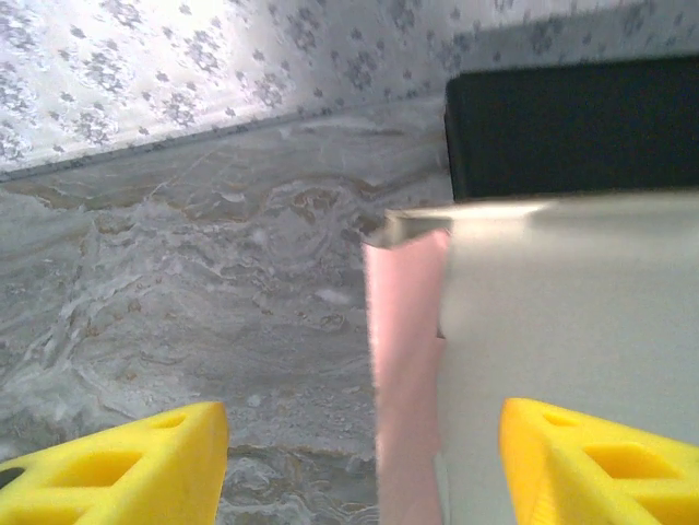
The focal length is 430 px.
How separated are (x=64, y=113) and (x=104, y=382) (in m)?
0.343

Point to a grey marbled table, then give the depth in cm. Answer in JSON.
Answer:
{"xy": [218, 273], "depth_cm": 43.4}

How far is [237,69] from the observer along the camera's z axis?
505 mm

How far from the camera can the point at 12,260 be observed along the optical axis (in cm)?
48.0

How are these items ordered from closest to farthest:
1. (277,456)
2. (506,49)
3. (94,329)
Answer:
(277,456) → (94,329) → (506,49)

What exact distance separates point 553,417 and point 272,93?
537mm

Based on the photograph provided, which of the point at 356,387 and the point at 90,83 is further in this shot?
the point at 90,83

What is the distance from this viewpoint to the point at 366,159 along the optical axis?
19.50 inches

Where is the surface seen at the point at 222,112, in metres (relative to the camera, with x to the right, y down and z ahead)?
(-0.170, -0.194, 0.548)

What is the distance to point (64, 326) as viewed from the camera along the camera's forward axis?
1.389 feet

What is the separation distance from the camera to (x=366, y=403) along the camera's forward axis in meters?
0.346

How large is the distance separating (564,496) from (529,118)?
404mm

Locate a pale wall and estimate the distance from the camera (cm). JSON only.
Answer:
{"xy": [164, 66], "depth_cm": 48.8}

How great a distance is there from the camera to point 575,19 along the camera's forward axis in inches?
20.21

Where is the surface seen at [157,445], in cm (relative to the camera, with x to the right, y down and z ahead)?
(-3.3, 3.0, 7.0)

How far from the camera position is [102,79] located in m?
0.491

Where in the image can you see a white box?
(568,328)

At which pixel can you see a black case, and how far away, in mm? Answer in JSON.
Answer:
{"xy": [568, 126], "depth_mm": 393}

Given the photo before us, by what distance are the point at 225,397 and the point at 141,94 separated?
0.380m

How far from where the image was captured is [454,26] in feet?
1.644

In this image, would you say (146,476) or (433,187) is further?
(433,187)
